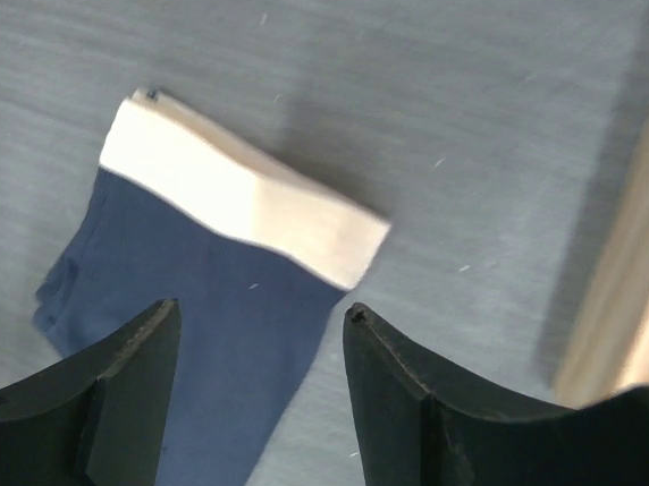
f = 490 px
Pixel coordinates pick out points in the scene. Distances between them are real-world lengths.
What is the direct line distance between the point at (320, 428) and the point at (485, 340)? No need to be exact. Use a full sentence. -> The Euclidean distance from the point at (320, 428) to the point at (485, 340) measures 10 cm.
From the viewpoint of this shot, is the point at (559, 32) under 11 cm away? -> No.
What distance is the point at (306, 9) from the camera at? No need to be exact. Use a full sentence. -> The point at (306, 9) appears at a camera distance of 22 cm.
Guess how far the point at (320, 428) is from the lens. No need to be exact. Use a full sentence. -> The point at (320, 428) lies at roughly 27 cm from the camera.
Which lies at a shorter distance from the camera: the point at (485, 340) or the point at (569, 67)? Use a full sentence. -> Weighing the point at (485, 340) against the point at (569, 67) for camera distance, the nearer is the point at (569, 67).
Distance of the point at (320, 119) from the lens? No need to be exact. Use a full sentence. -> In camera coordinates, the point at (320, 119) has a depth of 23 cm.
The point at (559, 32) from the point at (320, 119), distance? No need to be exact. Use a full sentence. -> The estimated distance from the point at (320, 119) to the point at (559, 32) is 10 cm.
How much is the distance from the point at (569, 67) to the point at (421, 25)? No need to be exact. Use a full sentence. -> Between the point at (569, 67) and the point at (421, 25), the distance is 6 cm.
